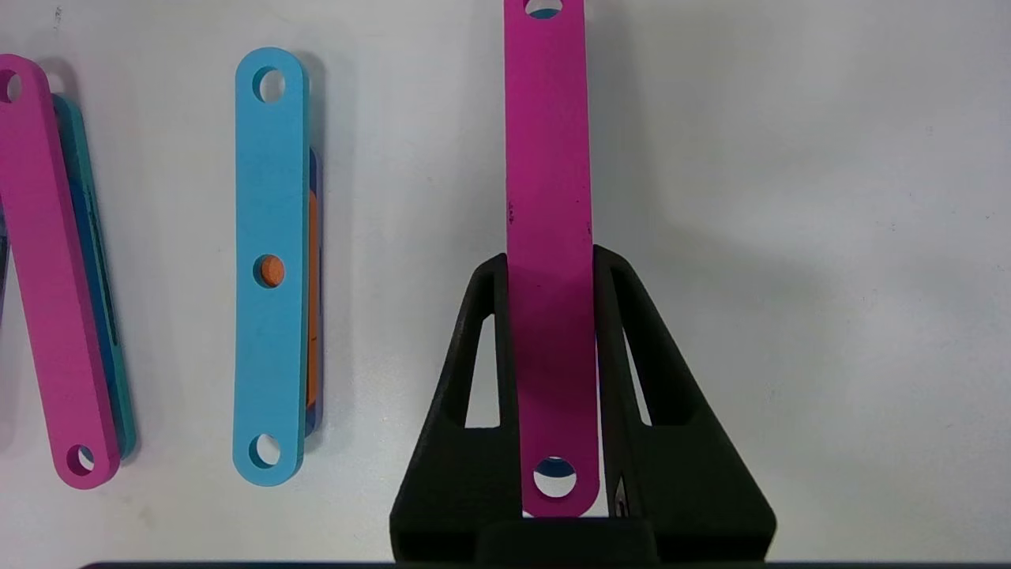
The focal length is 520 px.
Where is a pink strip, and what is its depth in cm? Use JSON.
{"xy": [550, 237], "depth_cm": 12.1}
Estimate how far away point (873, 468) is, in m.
0.130
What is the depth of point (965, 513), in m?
0.127
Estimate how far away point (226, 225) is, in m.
0.154
